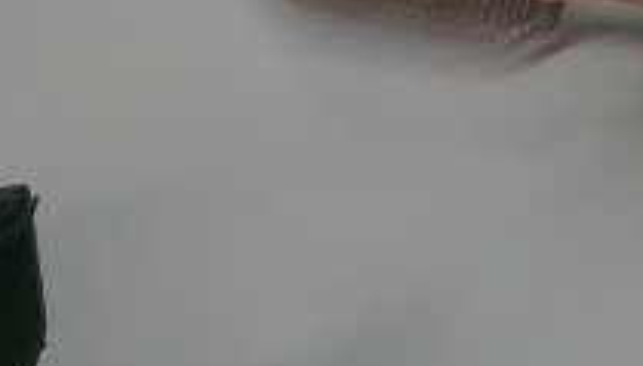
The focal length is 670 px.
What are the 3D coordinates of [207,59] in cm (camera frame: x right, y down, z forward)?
(-3.9, -4.2, 22.2)

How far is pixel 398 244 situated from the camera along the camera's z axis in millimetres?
179

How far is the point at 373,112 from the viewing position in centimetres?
21.6

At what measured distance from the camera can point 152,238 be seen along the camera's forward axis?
0.168 metres

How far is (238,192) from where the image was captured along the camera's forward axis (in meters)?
0.183

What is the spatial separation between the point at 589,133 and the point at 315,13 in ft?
0.349

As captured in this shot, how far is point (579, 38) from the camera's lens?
266 mm

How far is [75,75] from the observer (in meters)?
0.208

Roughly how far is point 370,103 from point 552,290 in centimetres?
8.2

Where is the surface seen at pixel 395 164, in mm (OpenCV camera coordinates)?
(22, -6, 200)

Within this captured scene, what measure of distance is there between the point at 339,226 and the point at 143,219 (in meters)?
0.052

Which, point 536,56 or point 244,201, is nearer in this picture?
point 244,201

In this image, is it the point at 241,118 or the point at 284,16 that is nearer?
the point at 241,118

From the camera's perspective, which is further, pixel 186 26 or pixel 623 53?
pixel 623 53

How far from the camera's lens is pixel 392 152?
0.204 meters

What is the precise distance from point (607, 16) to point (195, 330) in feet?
0.727

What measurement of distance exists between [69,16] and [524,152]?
0.161 metres

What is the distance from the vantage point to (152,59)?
21.8cm

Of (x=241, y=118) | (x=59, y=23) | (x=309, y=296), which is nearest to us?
(x=309, y=296)

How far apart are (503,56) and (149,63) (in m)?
0.128

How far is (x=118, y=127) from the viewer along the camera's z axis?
7.62 inches

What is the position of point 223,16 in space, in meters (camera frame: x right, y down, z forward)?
(-0.036, -0.061, 0.241)

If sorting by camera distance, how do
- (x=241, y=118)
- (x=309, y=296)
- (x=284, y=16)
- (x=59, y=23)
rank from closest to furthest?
(x=309, y=296) < (x=241, y=118) < (x=59, y=23) < (x=284, y=16)
